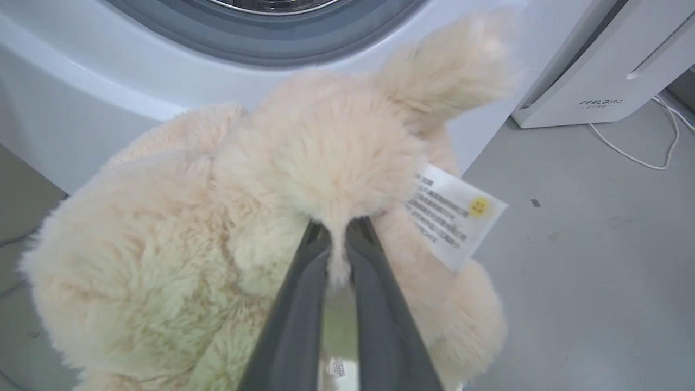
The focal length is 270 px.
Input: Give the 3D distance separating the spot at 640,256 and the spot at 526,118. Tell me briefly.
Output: Estimated: 39.5 cm.
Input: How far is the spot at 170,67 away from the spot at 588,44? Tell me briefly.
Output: 76.9 cm or so.
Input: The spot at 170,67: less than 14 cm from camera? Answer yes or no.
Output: No.
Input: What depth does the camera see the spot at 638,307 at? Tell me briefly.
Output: Looks like 46.5 cm.
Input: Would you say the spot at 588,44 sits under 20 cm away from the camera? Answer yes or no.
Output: No.
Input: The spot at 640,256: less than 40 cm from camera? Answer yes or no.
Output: No.
